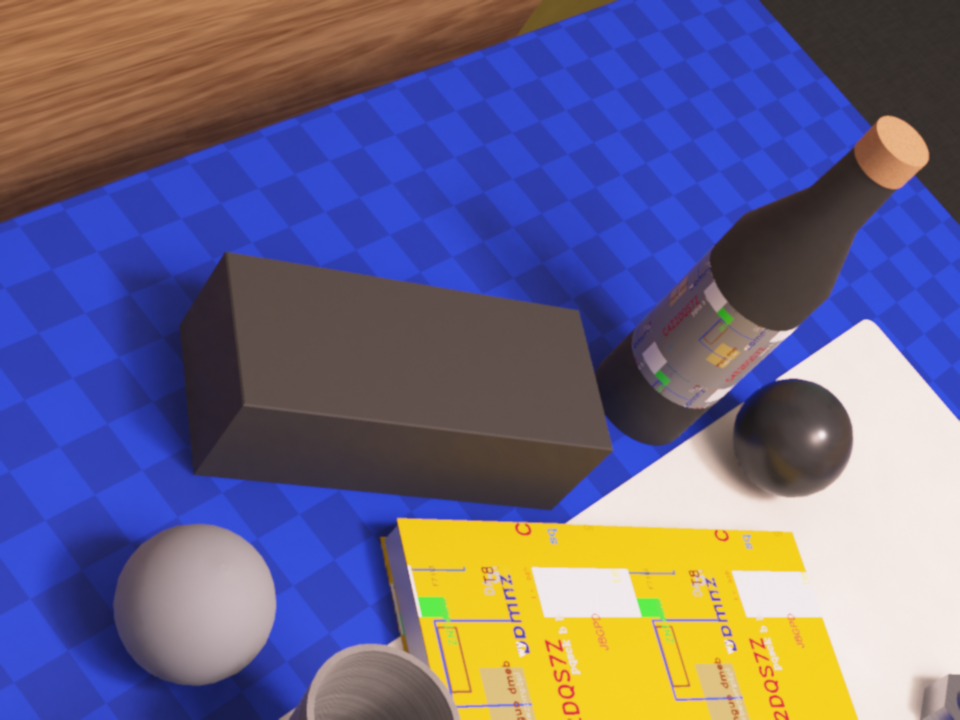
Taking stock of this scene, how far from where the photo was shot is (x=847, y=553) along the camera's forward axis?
969 mm

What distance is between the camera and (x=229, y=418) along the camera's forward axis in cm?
75.5

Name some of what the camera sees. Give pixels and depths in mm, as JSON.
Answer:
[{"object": "box", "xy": [387, 387], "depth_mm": 788}, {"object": "ball", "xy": [194, 604], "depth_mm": 678}]

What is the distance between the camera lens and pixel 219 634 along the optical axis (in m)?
0.68

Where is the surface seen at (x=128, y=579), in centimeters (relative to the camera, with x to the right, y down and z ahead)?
(-14.3, 8.9, 69.2)

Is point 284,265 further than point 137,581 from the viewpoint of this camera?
Yes

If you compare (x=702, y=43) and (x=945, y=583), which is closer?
(x=945, y=583)

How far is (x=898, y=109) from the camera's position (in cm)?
247.4

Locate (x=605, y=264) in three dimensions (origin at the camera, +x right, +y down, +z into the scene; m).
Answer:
(0.074, -0.057, 1.009)

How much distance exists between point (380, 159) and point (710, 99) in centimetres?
29.2

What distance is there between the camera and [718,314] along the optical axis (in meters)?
0.86

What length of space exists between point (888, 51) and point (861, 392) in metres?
1.61

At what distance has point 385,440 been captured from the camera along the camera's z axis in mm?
790

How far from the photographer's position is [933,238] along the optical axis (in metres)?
1.19

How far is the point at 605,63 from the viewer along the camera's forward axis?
1.12 m

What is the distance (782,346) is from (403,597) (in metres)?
0.35

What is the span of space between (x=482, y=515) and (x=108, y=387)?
197 millimetres
